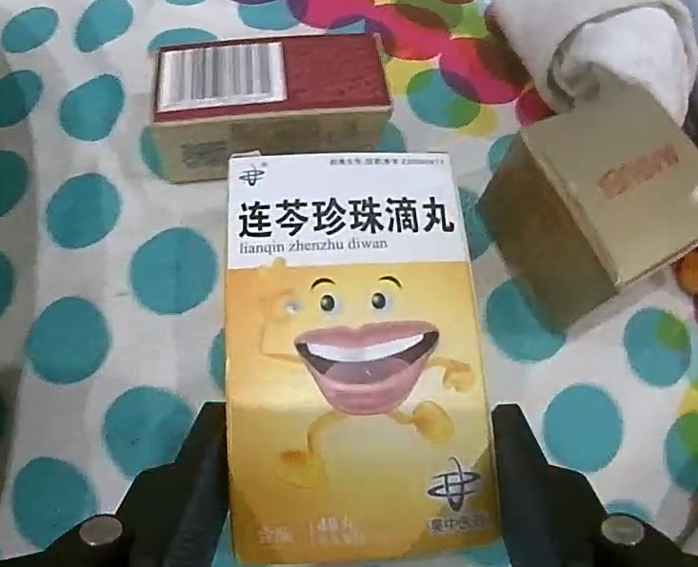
[request] Point (333, 224) or point (2, 159), farther from camera? Tell me briefly.
[reply] Between point (333, 224) and point (2, 159), the more distant from the lens is point (2, 159).
[request] From the camera, how far is point (309, 537) (inches)? Tell me briefly.
[reply] The camera sees point (309, 537) at a depth of 3.9 inches.
[request] Any idea how far point (333, 224) is from point (309, 537) (inches)? Tell me briefly.
[reply] Straight-line distance, point (333, 224) to point (309, 537): 2.4 inches.
[request] Q: distance between point (209, 215) and point (2, 159) (inches)? Tell me briefly.
[reply] A straight line from point (209, 215) to point (2, 159) would be 2.9 inches long.
[request] Depth order question: does point (90, 506) come after point (362, 456) going away from the camera? Answer yes or no.
[reply] Yes.
[request] How much distance lies between point (362, 456) and point (318, 329), point to point (inches)? Tell me briefly.
[reply] The 3D distance between point (362, 456) and point (318, 329) comes to 1.0 inches.
